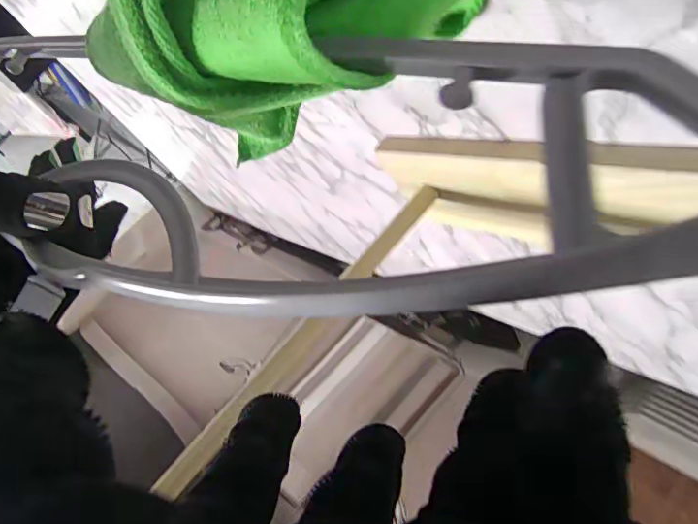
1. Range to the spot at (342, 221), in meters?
Approx. 0.614 m
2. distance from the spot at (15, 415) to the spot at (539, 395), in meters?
Approx. 0.096 m
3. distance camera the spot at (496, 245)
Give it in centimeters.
Approx. 43.8 cm
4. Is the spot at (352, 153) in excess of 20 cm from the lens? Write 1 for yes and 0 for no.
1
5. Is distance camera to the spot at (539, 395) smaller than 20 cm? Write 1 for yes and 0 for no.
1
